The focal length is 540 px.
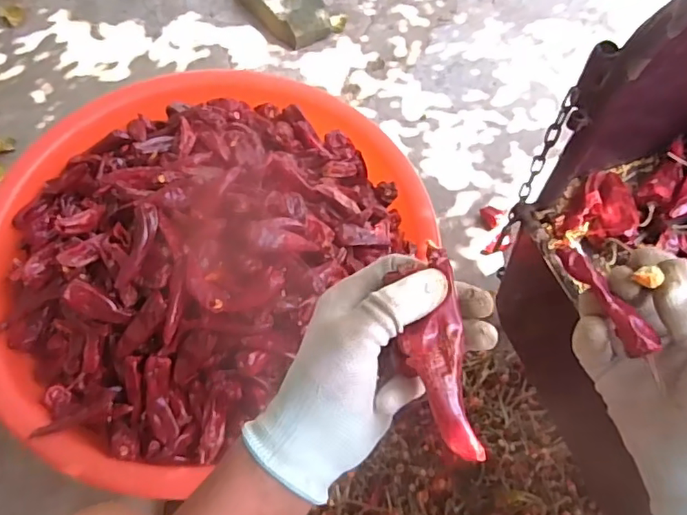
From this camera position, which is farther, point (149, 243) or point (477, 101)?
point (477, 101)

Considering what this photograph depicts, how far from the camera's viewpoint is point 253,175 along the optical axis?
674 millimetres

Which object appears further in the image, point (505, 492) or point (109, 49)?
point (109, 49)

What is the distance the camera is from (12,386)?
2.025 ft

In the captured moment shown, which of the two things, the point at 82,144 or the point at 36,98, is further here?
the point at 36,98

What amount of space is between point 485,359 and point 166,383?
0.454 m

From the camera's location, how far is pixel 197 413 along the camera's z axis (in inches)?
24.36

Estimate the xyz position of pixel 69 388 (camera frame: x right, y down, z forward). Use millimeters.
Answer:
(-322, 154, 633)

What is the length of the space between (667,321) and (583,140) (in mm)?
203

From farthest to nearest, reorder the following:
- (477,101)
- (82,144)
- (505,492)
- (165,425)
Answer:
(477,101) > (82,144) > (505,492) > (165,425)

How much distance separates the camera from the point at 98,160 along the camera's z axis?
0.730 meters

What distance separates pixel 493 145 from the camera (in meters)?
1.061

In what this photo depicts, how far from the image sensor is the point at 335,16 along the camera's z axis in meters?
1.150

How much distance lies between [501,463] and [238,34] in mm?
938

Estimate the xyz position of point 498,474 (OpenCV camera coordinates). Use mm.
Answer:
(193, 270, 683)

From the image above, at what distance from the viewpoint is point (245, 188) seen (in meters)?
0.644

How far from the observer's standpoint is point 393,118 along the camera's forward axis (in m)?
1.088

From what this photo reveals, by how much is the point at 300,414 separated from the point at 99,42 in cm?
108.4

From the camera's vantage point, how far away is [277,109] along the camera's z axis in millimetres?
820

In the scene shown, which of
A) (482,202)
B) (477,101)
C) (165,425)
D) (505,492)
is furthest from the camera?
(477,101)

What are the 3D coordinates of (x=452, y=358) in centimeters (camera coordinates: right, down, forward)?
(5.7, 5.2, 28.4)

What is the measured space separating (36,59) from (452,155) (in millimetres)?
856

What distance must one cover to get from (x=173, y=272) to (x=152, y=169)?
6.43 inches
